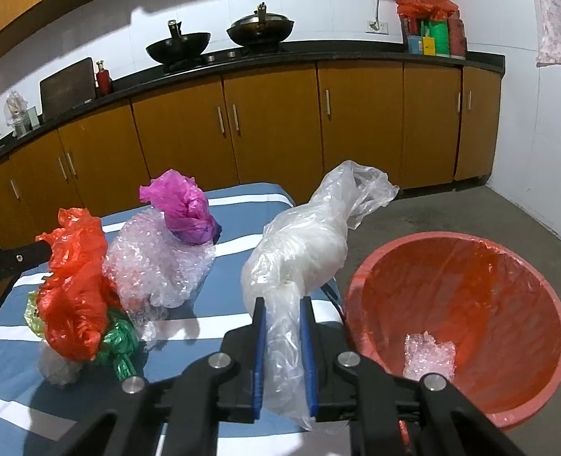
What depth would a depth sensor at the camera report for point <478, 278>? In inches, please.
13.1

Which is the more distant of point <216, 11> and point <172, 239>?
point <216, 11>

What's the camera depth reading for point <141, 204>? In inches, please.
45.6

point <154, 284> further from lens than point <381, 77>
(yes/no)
No.

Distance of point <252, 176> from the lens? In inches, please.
47.2

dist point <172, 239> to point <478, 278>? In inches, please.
17.2

